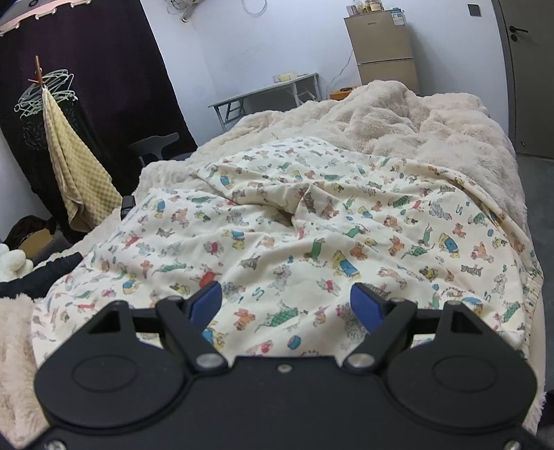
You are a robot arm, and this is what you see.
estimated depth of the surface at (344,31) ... 160.9 centimetres
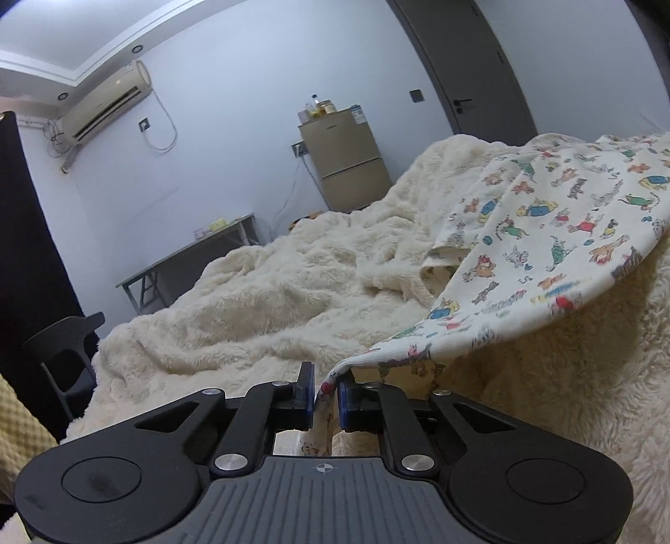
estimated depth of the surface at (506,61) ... 174.8 centimetres
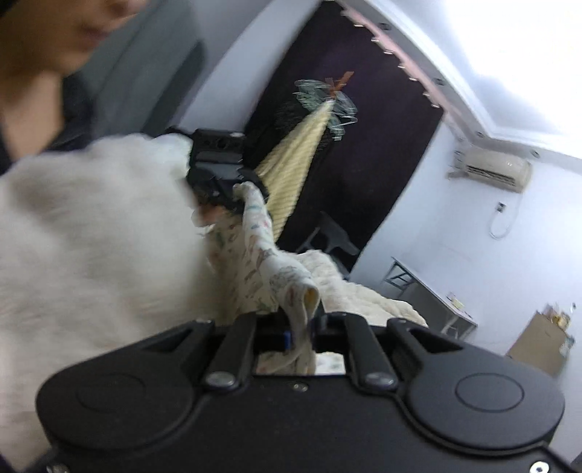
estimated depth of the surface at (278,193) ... 173.0 centimetres
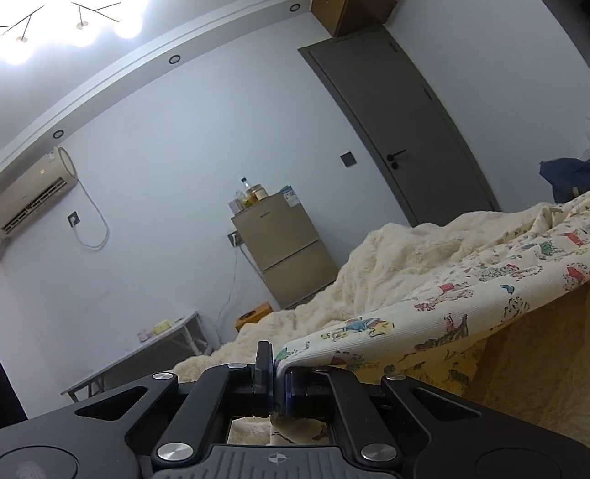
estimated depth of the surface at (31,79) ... 166.7 centimetres
